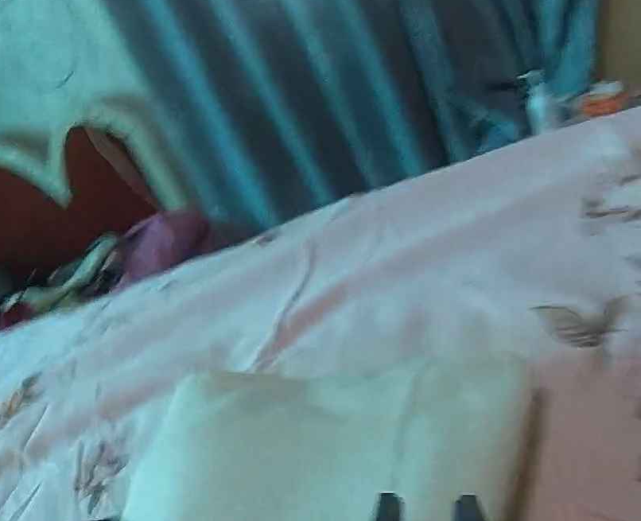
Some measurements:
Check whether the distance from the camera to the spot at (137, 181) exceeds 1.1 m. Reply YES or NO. YES
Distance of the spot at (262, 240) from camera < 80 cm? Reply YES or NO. YES
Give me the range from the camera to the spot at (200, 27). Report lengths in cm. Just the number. 147
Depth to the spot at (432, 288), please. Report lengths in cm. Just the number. 36
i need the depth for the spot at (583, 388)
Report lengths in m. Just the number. 0.24
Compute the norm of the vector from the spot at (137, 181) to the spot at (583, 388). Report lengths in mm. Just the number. 1717
